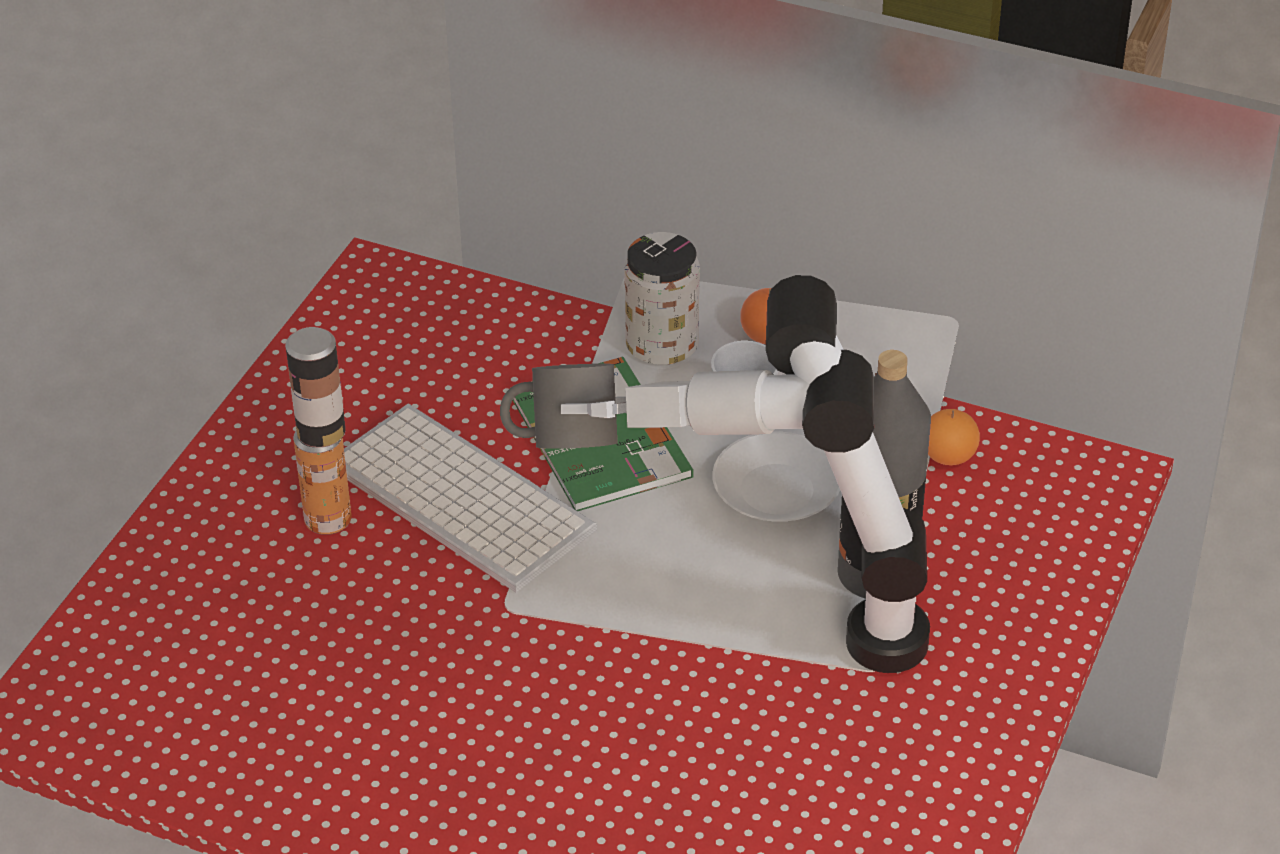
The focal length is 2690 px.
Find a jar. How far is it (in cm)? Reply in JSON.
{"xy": [662, 298], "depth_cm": 314.0}
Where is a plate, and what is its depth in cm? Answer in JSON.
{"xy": [775, 477], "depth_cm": 306.8}
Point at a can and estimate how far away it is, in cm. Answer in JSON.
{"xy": [323, 487], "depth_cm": 296.2}
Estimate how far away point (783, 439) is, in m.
3.09
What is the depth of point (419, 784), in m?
2.75
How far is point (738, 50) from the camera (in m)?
3.36
